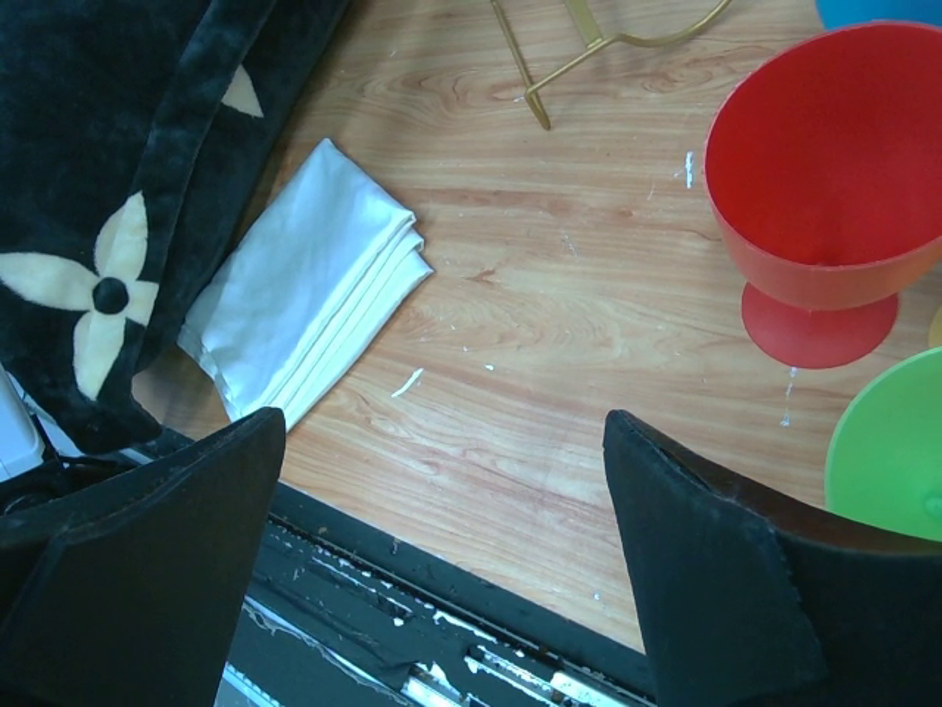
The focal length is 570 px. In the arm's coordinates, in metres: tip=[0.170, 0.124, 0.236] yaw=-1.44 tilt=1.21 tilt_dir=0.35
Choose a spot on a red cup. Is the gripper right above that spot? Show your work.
Red cup: at (822, 165)
Spot straight below the gripper: (643, 477)
Error right in the picture ≈ 0.107 m
Error up in the picture ≈ 0.116 m
Picture right, in the arm's axes = (cos(yaw), sin(yaw)) = (cos(-1.44), sin(-1.44)) = (0.130, -0.991)
Picture up, in the arm's axes = (-sin(yaw), cos(yaw)) = (0.991, 0.130)
Move = error right × picture right + error up × picture up = 0.107 × (0.130, -0.991) + 0.116 × (0.991, 0.130) = (0.129, -0.091) m
Goal = tip + move = (0.170, 0.124) + (0.129, -0.091) = (0.299, 0.033) m
Distance to move = √(0.129² + (-0.091)²) = 0.158 m
Lined up (within 0.02 m)? 0.158 ≥ 0.02, so no
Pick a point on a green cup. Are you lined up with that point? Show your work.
Green cup: at (885, 455)
Spot straight below the gripper: (643, 477)
Error right in the picture ≈ 0.108 m
Error up in the picture ≈ -0.002 m
Picture right, in the arm's axes = (cos(yaw), sin(yaw)) = (cos(-1.44), sin(-1.44)) = (0.130, -0.991)
Picture up, in the arm's axes = (-sin(yaw), cos(yaw)) = (0.991, 0.130)
Move = error right × picture right + error up × picture up = 0.108 × (0.130, -0.991) + (-0.002) × (0.991, 0.130) = (0.012, -0.107) m
Goal = tip + move = (0.170, 0.124) + (0.012, -0.107) = (0.182, 0.017) m
Distance to move = √(0.012² + (-0.107)²) = 0.108 m
Lined up (within 0.02 m)? 0.108 ≥ 0.02, so no
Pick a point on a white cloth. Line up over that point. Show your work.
White cloth: at (326, 265)
Spot straight below the gripper: (643, 477)
Error right in the picture ≈ -0.253 m
Error up in the picture ≈ 0.188 m
Picture right, in the arm's axes = (cos(yaw), sin(yaw)) = (cos(-1.44), sin(-1.44)) = (0.130, -0.991)
Picture up, in the arm's axes = (-sin(yaw), cos(yaw)) = (0.991, 0.130)
Move = error right × picture right + error up × picture up = -0.253 × (0.130, -0.991) + 0.188 × (0.991, 0.130) = (0.153, 0.275) m
Goal = tip + move = (0.170, 0.124) + (0.153, 0.275) = (0.323, 0.399) m
Distance to move = √(0.153² + 0.275²) = 0.315 m
Lined up already (within 0.02 m)? 0.315 ≥ 0.02, so no
